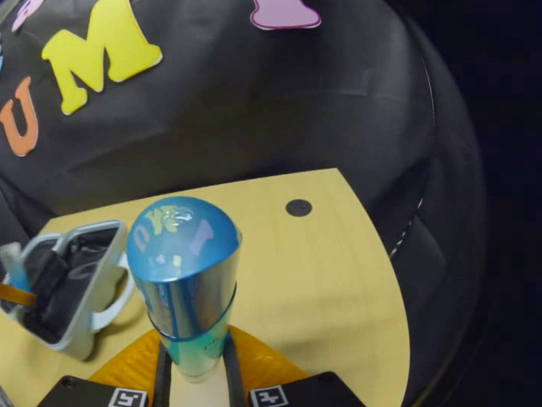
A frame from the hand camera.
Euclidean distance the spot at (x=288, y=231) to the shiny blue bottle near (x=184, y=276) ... 420 mm
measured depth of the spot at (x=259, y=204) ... 554 mm
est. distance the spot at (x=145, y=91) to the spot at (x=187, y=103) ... 116 mm
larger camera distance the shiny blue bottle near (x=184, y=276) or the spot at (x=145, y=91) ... The spot at (x=145, y=91)
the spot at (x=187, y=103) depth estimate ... 557 mm
